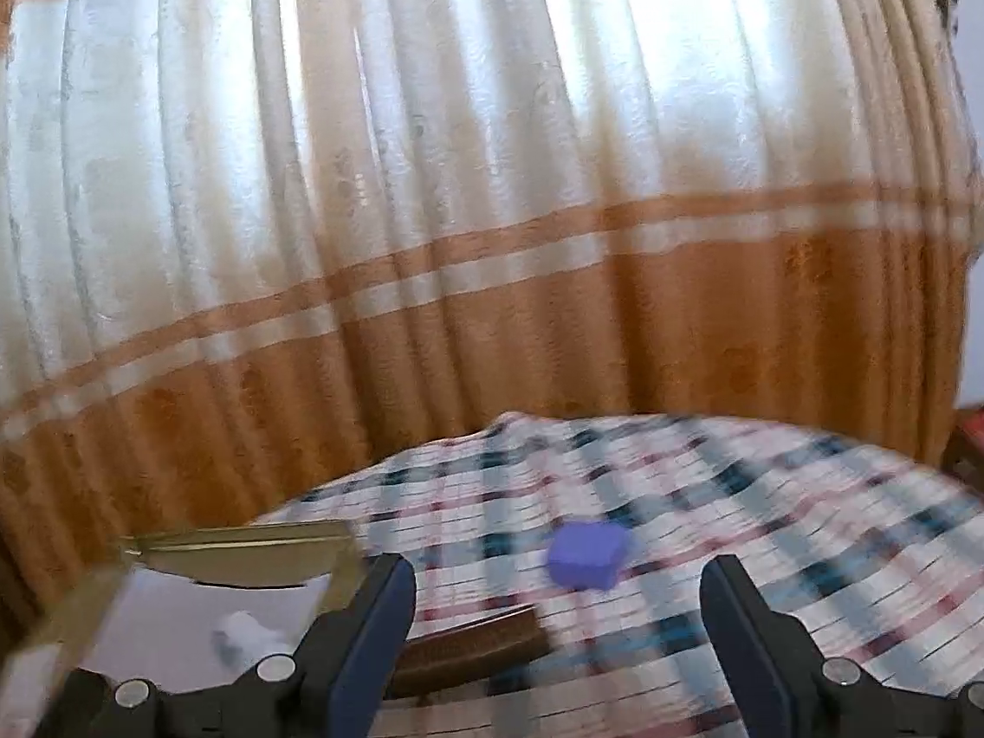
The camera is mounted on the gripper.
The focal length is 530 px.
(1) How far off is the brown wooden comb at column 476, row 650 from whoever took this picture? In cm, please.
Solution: About 22.4 cm
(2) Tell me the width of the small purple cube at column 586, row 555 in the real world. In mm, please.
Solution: About 47 mm
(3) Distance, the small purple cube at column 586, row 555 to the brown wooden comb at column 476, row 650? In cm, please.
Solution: About 8.0 cm
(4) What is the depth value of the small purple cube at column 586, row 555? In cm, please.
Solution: About 27.5 cm
